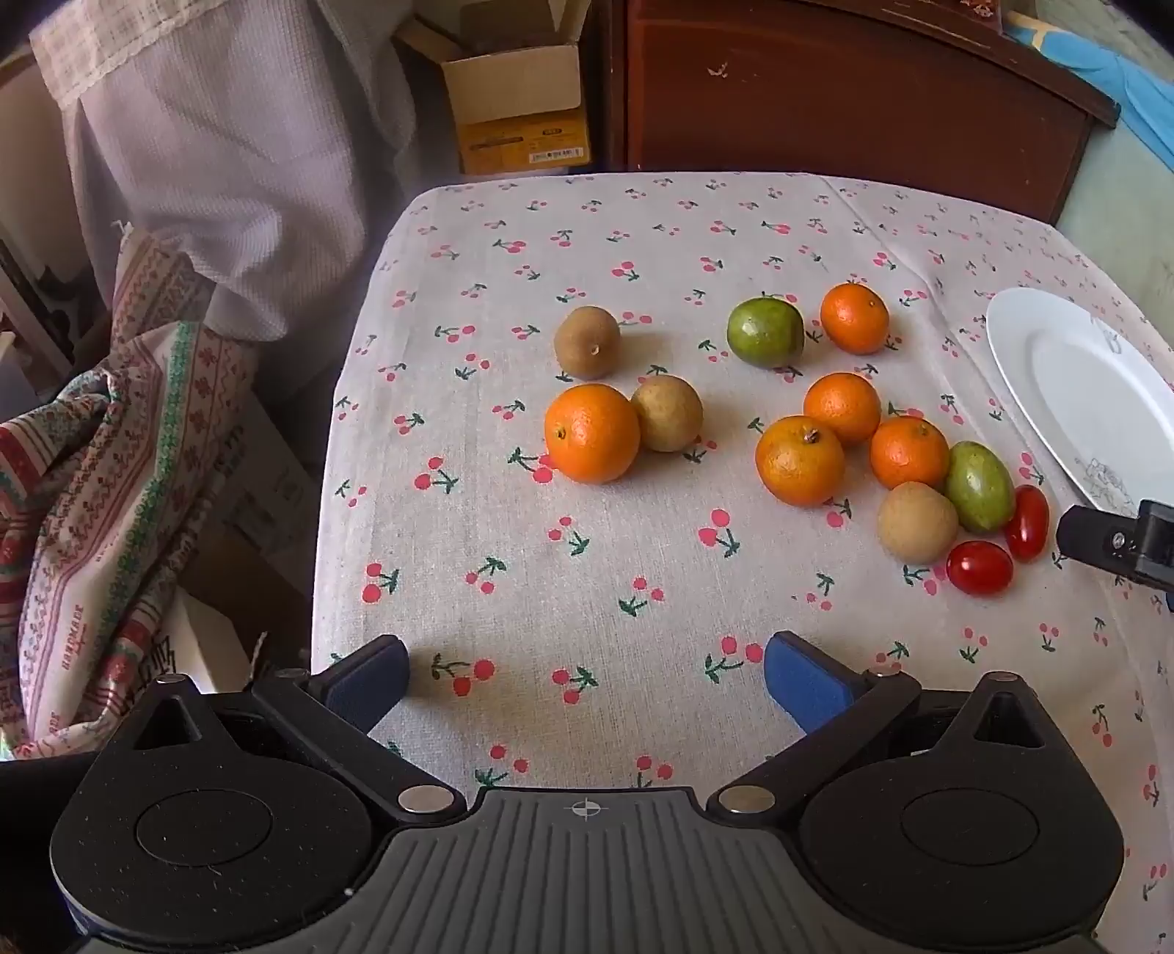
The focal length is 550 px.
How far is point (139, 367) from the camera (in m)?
0.298
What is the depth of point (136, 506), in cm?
25.8
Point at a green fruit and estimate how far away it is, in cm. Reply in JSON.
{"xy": [764, 332], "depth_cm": 20.0}
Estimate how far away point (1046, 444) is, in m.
0.177
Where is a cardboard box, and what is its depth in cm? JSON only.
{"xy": [511, 74], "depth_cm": 37.6}
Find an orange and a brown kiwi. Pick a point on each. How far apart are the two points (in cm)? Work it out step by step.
Orange: pixel (593, 425), depth: about 16.7 cm
Brown kiwi: pixel (588, 332), depth: about 19.9 cm
Offset across the image: about 4.1 cm
Depth offset = 19.9 - 16.7 = 3.2 cm
Distance = sqrt(offset across the image^2 + depth offset^2) = sqrt(4.1^2 + 3.2^2) = 5.2 cm
